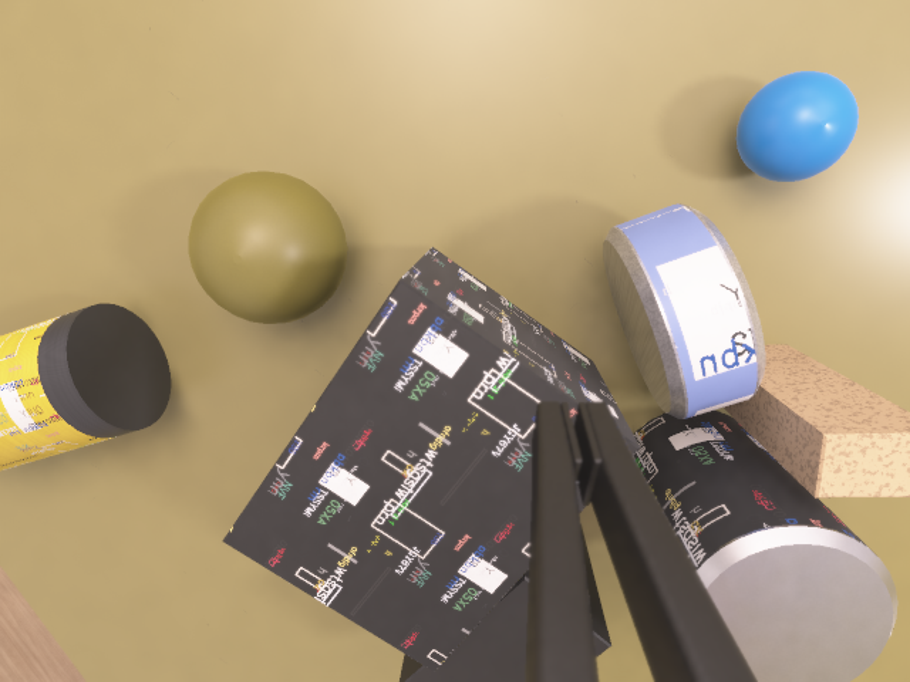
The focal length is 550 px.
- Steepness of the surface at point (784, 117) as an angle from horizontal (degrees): 38
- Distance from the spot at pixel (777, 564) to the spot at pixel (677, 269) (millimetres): 105
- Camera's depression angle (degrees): 73
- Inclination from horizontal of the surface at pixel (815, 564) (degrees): 0
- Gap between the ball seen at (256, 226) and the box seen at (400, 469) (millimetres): 24
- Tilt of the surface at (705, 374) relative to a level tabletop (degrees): 16
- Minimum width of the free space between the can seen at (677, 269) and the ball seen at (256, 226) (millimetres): 112
